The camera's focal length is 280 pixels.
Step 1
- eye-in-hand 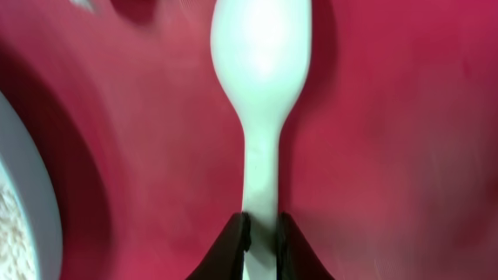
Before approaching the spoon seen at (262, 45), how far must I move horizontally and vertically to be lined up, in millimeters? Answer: 1 millimetre right and 58 millimetres up in the gripper's own frame.
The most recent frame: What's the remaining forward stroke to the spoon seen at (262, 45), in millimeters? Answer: The spoon seen at (262, 45) is 10 millimetres ahead.
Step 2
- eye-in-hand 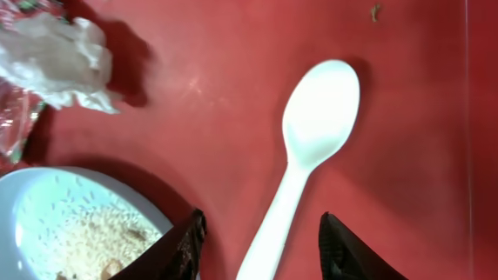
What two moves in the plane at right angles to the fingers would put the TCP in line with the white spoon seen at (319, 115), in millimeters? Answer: 29 millimetres right and 17 millimetres up should do it.
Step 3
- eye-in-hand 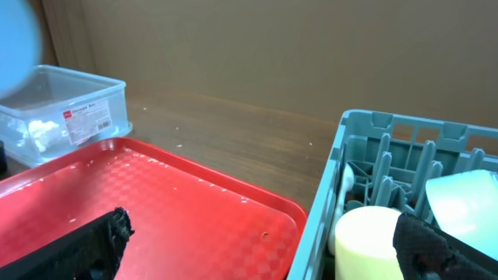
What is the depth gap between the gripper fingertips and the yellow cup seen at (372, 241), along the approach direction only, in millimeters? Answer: Something like 72 millimetres.
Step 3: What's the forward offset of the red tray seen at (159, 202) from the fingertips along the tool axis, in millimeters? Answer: 228 millimetres in the pointing direction.
